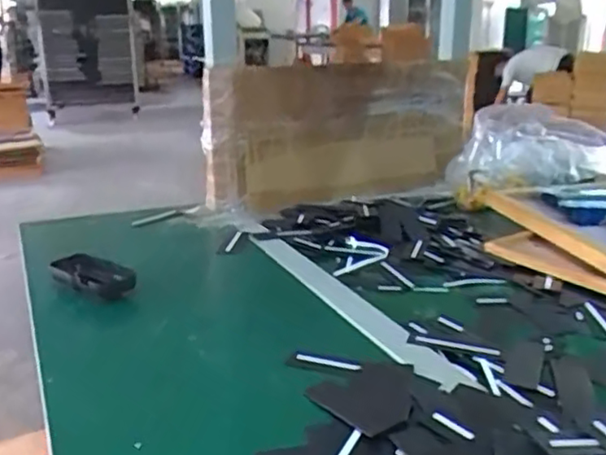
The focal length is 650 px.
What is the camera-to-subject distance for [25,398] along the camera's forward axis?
7.300 feet

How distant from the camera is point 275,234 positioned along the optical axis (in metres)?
0.99

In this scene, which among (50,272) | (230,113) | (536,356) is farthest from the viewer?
(230,113)

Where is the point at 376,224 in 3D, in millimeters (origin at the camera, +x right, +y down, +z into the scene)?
(115, -5, 1013)

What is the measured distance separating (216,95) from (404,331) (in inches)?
23.16

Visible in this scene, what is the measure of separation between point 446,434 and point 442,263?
1.344 ft

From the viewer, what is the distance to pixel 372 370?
0.60 metres

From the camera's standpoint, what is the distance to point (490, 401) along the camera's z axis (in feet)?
1.75

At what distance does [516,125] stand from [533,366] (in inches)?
35.74

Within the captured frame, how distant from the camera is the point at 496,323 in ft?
2.29

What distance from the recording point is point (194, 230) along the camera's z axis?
102.7 cm

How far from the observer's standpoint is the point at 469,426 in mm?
490

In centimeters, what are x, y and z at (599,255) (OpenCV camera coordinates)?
(36.9, 3.5, 80.3)

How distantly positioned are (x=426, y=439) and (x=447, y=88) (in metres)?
0.90

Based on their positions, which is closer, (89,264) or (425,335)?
(425,335)

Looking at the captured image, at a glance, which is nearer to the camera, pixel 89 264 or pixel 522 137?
pixel 89 264

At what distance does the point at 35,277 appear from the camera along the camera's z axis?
0.80m

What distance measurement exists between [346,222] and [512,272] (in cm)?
28.7

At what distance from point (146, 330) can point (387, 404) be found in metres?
0.28

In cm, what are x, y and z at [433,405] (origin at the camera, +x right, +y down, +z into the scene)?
(10.6, 14.4, 52.5)

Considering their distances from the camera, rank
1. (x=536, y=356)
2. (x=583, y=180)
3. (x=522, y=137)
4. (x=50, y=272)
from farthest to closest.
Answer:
(x=522, y=137) > (x=583, y=180) > (x=50, y=272) > (x=536, y=356)

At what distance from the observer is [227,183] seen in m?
1.11
